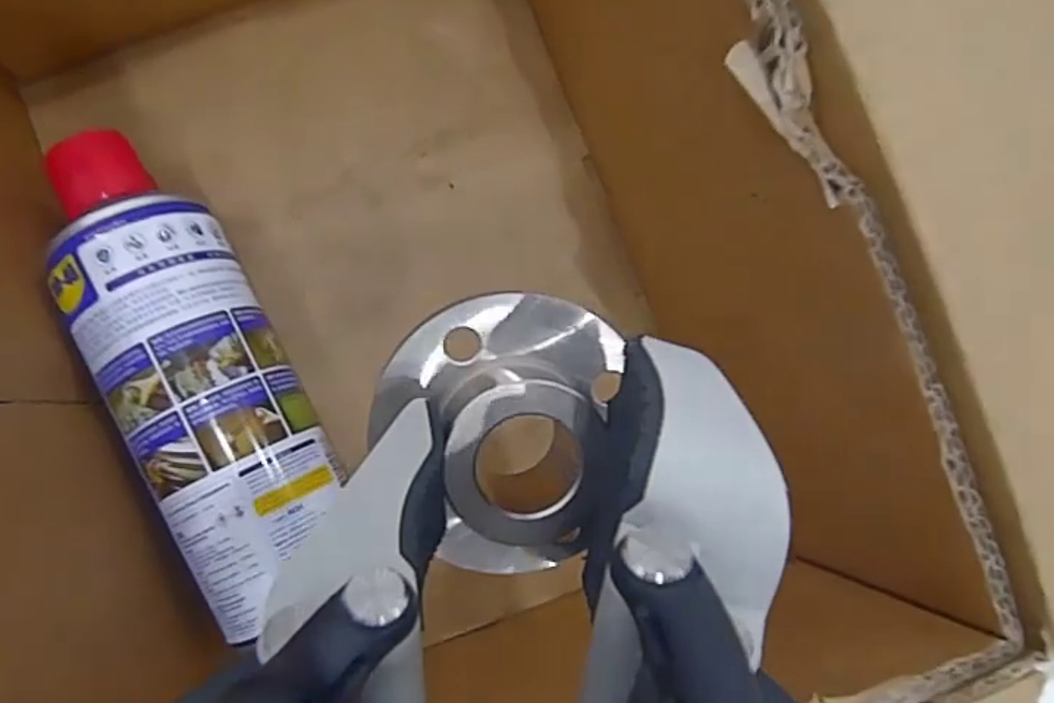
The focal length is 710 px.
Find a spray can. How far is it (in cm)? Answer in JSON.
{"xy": [182, 376], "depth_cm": 23.2}
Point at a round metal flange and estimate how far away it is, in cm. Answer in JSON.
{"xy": [495, 386], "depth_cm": 12.3}
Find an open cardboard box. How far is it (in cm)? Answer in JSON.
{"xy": [897, 140], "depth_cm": 14.9}
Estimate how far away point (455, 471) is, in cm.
12.2
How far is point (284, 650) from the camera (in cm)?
8.3
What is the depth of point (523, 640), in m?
0.272
